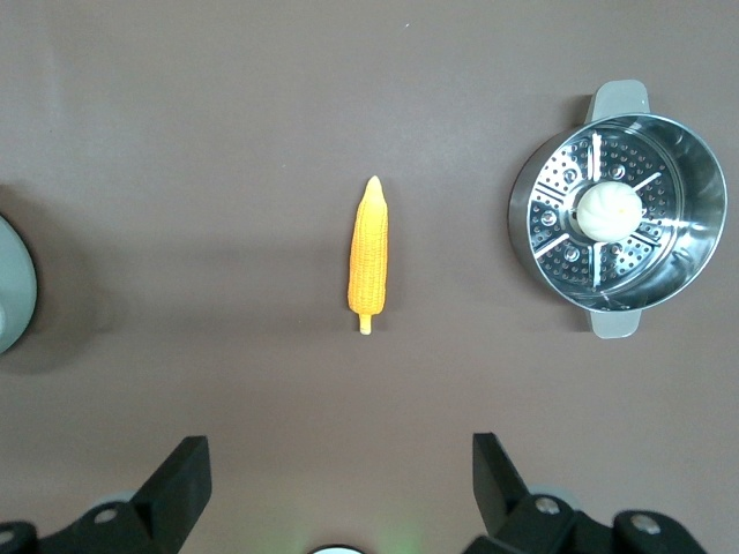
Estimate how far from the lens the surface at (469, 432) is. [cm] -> around 67.2 centimetres
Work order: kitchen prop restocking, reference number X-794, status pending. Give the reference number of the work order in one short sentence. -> The work order's reference number is X-794.
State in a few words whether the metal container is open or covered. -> Open, with no lid
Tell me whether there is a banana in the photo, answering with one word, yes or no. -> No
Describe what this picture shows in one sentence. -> A yellow toy ear of corn and a metal steamer pot with pale grey handles and a round white object inside sit on a plain greyish surface, with black gripper parts at the bottom and part of a pale rounded object at the left edge.
